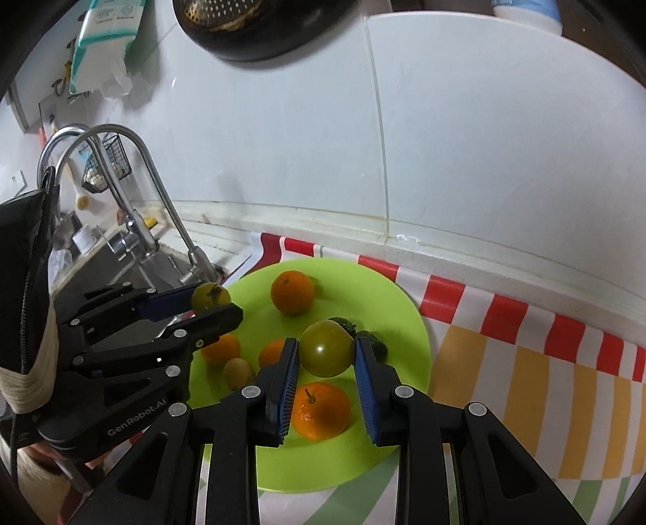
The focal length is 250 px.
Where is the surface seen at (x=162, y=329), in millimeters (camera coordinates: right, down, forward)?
(-226, 71, 282)

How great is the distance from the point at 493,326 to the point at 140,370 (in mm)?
257

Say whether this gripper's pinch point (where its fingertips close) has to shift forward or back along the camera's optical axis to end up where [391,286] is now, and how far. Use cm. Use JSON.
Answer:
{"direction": "forward", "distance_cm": 8.7}

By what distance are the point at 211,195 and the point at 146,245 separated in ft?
0.750

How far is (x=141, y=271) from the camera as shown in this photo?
408 mm

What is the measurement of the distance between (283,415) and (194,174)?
39.3 cm

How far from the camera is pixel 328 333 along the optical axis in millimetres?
110

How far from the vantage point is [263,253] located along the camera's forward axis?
1.044 feet

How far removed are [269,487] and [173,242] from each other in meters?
0.460

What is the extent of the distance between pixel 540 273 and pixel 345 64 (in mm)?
237

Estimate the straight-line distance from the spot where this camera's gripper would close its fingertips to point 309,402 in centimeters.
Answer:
4.0

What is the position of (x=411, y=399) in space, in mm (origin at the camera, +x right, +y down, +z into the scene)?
(27, 39, 70)

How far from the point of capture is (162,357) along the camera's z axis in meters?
0.098

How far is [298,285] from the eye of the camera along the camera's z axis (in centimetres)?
21.8

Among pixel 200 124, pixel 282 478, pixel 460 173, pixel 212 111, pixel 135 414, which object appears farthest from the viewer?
pixel 200 124

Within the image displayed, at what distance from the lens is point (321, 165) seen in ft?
0.720

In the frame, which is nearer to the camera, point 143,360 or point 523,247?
point 143,360

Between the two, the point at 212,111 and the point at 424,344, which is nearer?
the point at 424,344

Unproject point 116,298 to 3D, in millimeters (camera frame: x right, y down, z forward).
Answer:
(-141, 14, 121)

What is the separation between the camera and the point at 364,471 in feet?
0.372

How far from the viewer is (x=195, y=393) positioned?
171 millimetres

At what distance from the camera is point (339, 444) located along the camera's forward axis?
13.4 centimetres

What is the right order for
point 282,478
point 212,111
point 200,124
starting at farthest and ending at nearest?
1. point 200,124
2. point 212,111
3. point 282,478

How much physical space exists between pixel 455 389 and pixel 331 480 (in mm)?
110

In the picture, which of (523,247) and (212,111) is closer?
(523,247)

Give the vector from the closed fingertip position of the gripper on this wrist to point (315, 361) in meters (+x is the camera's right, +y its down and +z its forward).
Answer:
(-0.006, 0.001, -0.021)

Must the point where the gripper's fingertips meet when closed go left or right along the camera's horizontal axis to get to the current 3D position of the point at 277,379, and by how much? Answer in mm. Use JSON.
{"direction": "left", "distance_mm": 19}
